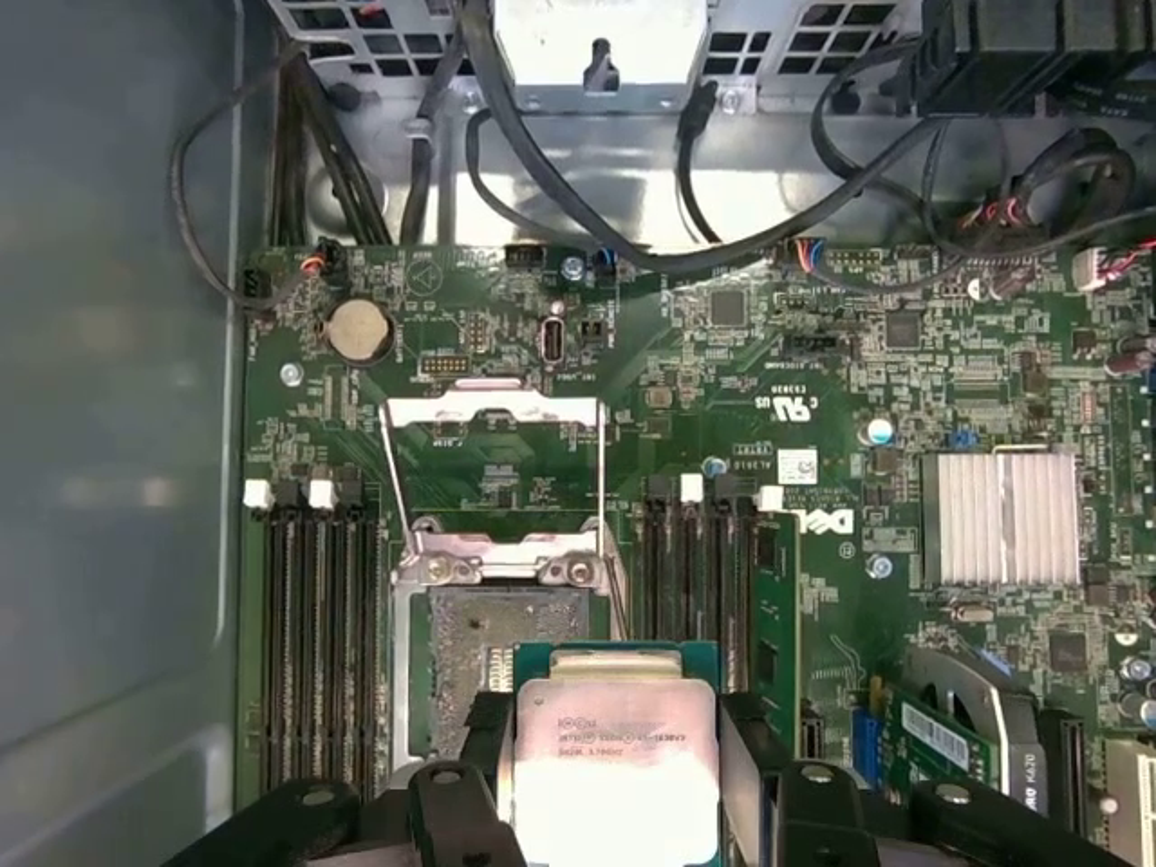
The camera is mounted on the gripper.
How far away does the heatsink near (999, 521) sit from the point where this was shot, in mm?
Approximately 225 millimeters

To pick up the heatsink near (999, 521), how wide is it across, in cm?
Approximately 5 centimeters

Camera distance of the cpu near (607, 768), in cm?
Approximately 15 centimeters

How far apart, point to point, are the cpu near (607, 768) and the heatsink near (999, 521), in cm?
Approximately 16 centimeters

